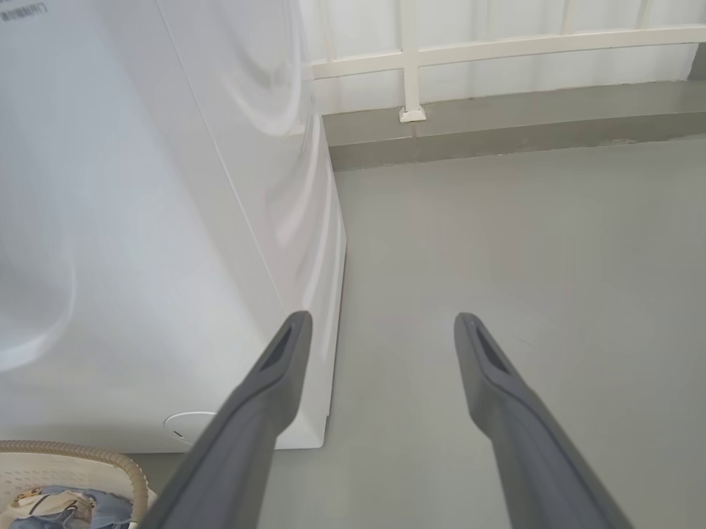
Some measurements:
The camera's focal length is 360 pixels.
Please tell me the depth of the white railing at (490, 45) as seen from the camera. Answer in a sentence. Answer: The z-distance from the camera to the white railing at (490, 45) is 95.6cm.
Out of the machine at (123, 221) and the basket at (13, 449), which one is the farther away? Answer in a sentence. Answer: Between the machine at (123, 221) and the basket at (13, 449), the one lying at greater depth is the basket.
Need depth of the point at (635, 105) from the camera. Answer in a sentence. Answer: From the look of it, the point at (635, 105) is 93.3cm from the camera.
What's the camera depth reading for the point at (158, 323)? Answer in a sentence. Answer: Looking through the camera, the point at (158, 323) is about 27.5cm away.
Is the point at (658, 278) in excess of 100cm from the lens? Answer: Nope.
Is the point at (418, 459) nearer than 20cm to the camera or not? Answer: Nope.
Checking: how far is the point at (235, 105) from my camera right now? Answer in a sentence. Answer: From the viewpoint of this photo, the point at (235, 105) is 26.9cm away.
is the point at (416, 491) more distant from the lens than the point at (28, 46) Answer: Yep.
